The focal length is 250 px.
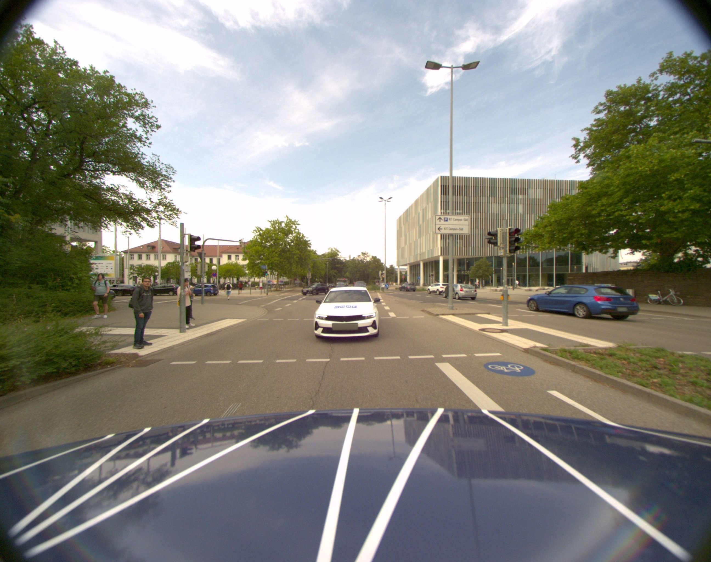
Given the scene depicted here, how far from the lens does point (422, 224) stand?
74715mm

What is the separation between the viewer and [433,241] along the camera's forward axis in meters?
66.4

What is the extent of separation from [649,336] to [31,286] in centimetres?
2332

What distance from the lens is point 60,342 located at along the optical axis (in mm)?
4165

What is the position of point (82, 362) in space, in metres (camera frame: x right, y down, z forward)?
(-4.72, 1.34, 4.29)

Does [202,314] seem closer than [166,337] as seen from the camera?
No

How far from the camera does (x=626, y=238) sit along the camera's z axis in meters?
18.8

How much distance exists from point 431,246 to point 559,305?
58.4 m

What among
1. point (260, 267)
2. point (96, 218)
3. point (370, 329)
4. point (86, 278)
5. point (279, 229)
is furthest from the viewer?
point (279, 229)

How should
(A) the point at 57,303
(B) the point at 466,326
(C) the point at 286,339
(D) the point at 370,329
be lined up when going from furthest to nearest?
(A) the point at 57,303, (B) the point at 466,326, (C) the point at 286,339, (D) the point at 370,329

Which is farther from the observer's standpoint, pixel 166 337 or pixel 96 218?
pixel 96 218

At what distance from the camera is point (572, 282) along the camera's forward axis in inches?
894

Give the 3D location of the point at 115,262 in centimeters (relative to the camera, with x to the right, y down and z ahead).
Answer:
(-3272, -285, 3380)

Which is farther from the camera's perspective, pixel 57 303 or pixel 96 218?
pixel 96 218

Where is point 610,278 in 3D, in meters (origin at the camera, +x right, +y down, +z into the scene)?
(20.00, -0.45, 19.71)

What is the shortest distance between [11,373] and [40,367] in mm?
491

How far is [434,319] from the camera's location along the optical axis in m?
10.6

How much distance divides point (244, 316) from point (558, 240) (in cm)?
2124

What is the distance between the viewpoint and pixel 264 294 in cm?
3358

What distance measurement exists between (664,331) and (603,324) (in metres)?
1.46

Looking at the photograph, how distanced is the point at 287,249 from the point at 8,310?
36.0 m

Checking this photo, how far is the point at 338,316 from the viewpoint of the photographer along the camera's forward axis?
21.3 ft

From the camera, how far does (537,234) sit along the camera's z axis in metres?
20.9
